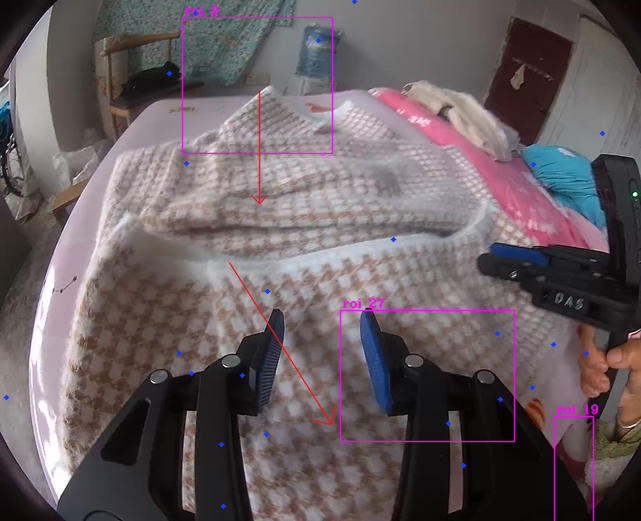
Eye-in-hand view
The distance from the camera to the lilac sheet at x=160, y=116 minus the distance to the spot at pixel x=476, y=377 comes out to twenty-eight centimetres.
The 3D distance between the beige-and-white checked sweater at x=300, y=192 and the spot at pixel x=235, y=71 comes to one hundred sixty-two centimetres.
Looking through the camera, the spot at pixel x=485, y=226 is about twenty-three centimetres away.
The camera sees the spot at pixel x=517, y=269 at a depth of fourteen centimetres.
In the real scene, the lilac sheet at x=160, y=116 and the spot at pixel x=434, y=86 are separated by seventy centimetres, point to point.
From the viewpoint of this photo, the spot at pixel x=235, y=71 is one hundred twenty centimetres away.
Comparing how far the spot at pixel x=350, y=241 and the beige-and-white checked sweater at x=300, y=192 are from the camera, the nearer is the spot at pixel x=350, y=241.
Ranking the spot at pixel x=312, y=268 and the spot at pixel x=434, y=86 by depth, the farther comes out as the spot at pixel x=434, y=86.
